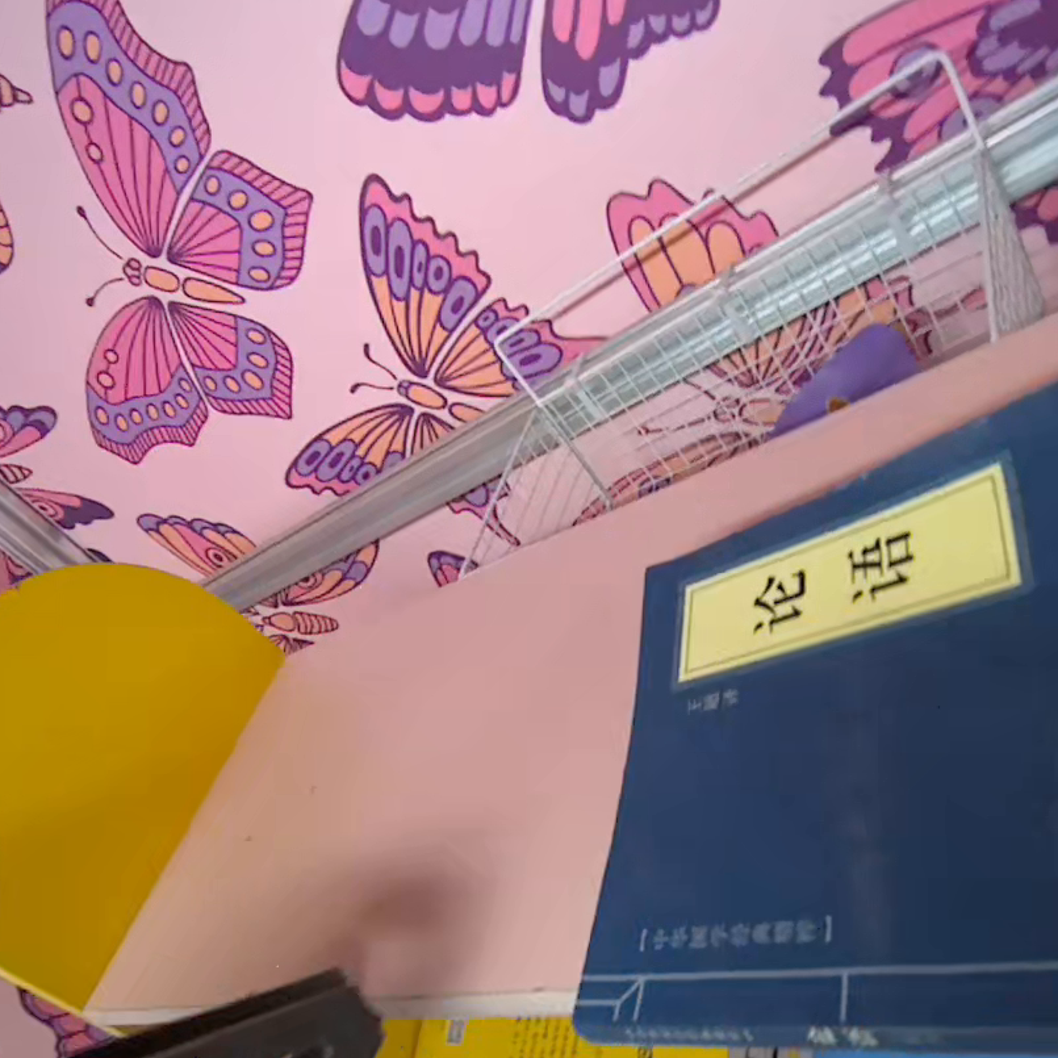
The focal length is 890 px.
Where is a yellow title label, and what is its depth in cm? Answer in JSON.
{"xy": [931, 555], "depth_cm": 20.1}
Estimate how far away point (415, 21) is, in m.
0.446
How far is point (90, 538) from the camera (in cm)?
80.5
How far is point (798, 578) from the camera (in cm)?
22.7
